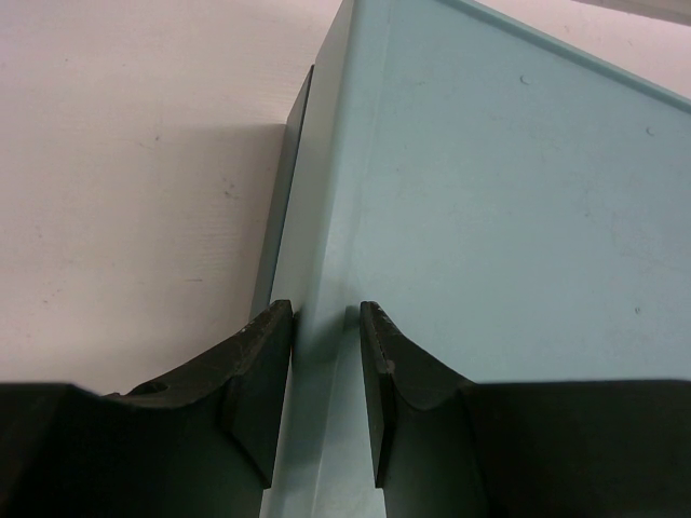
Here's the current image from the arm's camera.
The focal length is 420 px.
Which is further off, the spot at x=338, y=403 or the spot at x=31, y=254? the spot at x=31, y=254
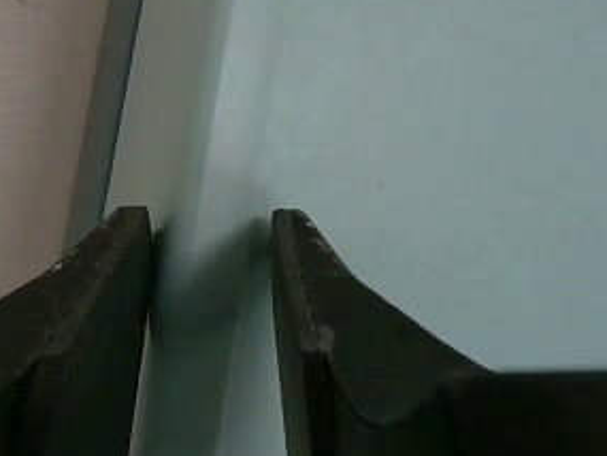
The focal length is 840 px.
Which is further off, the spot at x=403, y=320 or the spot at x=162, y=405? the spot at x=162, y=405
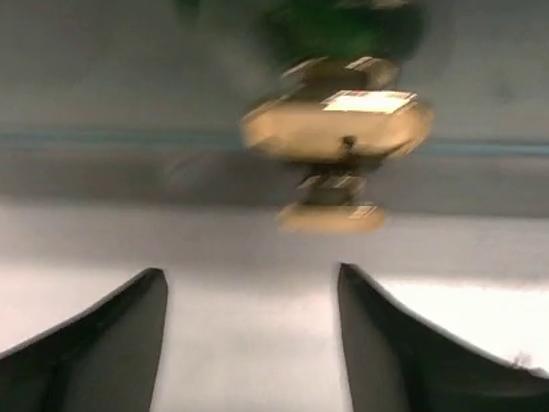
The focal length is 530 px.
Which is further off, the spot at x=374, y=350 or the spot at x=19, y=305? the spot at x=19, y=305
